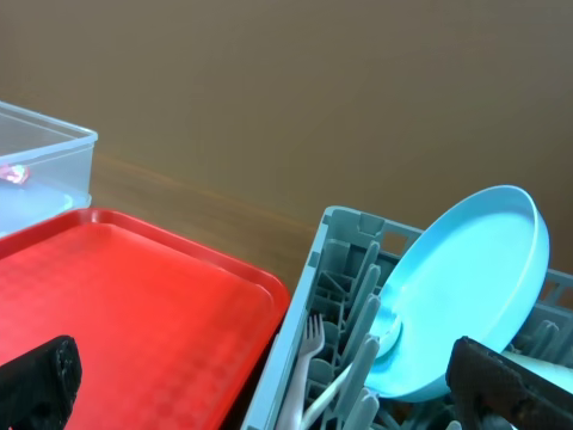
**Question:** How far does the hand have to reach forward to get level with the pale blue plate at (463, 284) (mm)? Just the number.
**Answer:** 180

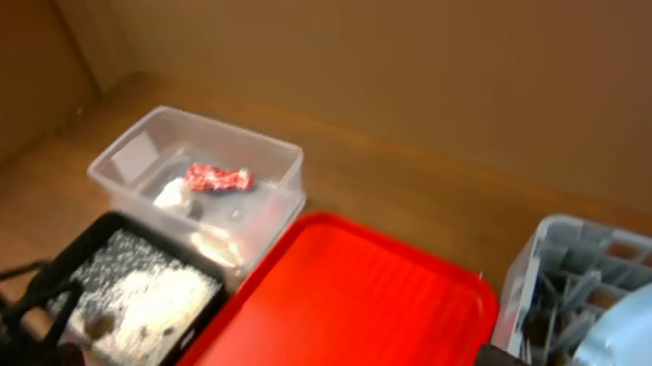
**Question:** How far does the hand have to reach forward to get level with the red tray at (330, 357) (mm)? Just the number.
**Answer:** 306

